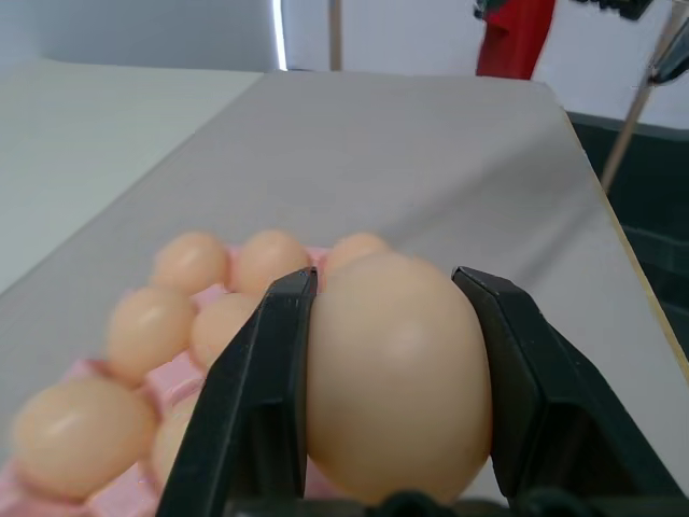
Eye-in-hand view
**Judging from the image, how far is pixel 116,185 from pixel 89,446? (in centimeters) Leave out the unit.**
27.1

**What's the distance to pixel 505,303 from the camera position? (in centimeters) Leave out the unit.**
7.6

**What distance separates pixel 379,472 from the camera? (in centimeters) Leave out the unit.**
6.9

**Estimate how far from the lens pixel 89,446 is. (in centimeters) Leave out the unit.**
13.7

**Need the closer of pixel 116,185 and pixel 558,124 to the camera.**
pixel 116,185

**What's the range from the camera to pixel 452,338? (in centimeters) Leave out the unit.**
7.2

